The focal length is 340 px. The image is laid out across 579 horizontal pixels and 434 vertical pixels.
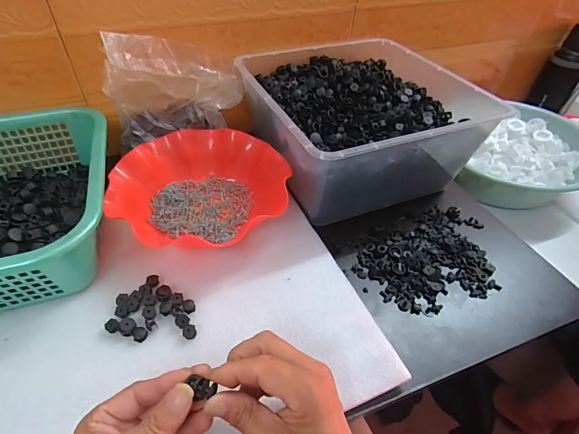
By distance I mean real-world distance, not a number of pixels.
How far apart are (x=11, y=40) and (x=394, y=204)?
0.568 metres

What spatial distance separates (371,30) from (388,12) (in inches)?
1.61

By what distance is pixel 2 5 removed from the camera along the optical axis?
394 mm

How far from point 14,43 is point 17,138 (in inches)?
4.99

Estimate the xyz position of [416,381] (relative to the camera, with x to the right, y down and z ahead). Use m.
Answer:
(0.126, 0.164, 0.343)

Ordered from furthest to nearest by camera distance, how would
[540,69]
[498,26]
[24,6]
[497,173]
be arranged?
[540,69], [498,26], [497,173], [24,6]

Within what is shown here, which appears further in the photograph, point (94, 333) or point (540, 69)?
point (540, 69)

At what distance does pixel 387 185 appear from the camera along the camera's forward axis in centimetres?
46.5

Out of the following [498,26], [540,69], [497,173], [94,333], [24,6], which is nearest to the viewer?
[94,333]

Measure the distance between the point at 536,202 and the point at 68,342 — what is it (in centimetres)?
76.9

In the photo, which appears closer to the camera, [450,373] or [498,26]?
[450,373]

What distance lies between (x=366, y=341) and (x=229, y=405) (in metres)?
0.165

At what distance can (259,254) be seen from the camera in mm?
427

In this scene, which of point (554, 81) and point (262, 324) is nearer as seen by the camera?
point (262, 324)

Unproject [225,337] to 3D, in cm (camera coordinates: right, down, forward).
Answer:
(-6.7, 12.5, 34.8)

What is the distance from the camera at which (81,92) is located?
1.610 ft

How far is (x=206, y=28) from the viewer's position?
0.505 m

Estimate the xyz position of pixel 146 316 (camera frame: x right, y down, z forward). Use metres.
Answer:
(-0.152, 0.106, 0.349)

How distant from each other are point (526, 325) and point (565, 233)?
383mm

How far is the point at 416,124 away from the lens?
0.499 meters

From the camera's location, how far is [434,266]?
1.442ft

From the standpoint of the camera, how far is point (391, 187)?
47.3cm

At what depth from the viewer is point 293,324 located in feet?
1.179
